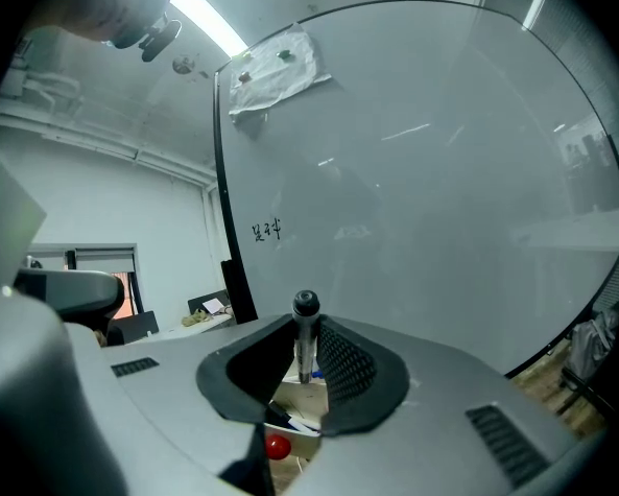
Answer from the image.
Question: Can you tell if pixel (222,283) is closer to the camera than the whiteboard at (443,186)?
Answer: No

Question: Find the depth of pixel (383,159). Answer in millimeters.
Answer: 172 mm, roughly.

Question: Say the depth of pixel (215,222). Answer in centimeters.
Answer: Approximately 249.9 cm.

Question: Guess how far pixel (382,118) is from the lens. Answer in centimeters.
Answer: Roughly 16.7 cm.

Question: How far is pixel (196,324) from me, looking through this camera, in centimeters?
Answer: 142.6 cm.

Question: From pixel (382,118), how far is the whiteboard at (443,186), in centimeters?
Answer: 12.1 cm

